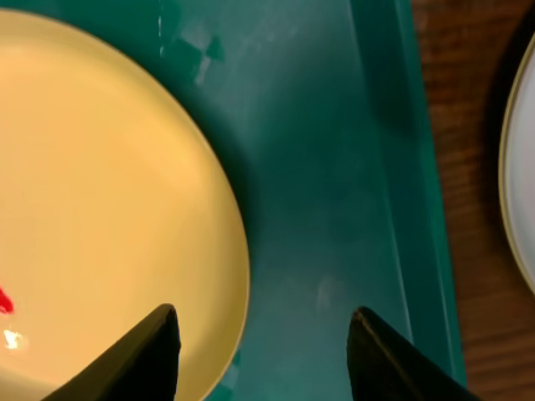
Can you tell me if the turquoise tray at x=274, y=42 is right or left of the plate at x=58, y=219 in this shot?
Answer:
right
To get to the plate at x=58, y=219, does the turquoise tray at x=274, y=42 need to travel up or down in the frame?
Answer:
down
